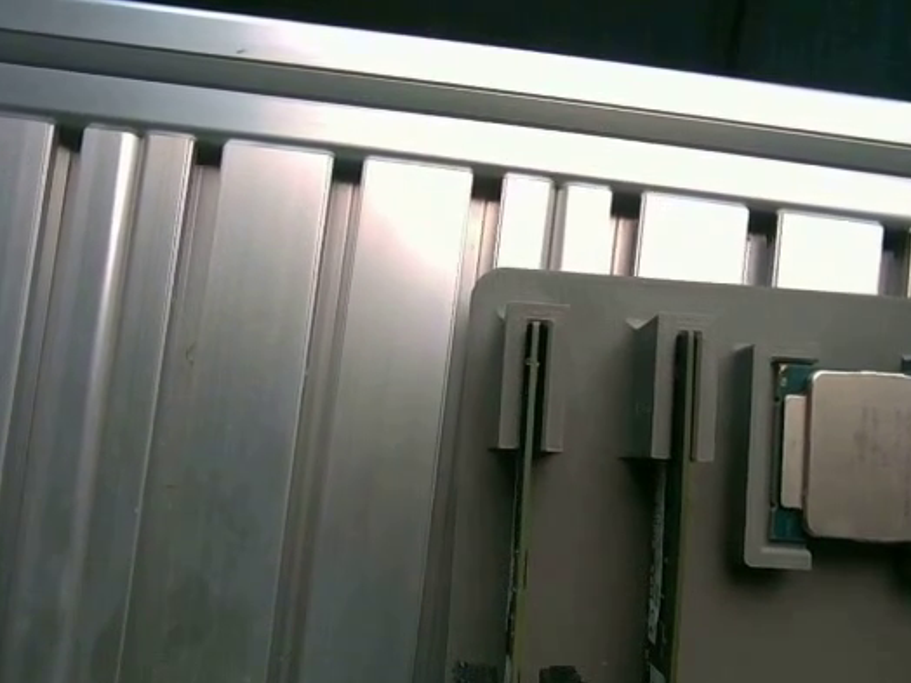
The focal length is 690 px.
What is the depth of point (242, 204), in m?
0.193
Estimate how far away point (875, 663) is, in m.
0.183
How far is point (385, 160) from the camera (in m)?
0.195
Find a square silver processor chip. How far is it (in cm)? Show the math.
Pixel: (878, 484)
Opposite edges: (875, 541), (884, 374)
Apparent size = sqrt((884 - 875)^2 + (541 - 374)^2) = 167 px
Actual size: about 4.2 cm
Depth = focal length * actual size / apparent size = 690 * 4.2 / 167 = 17.4 cm
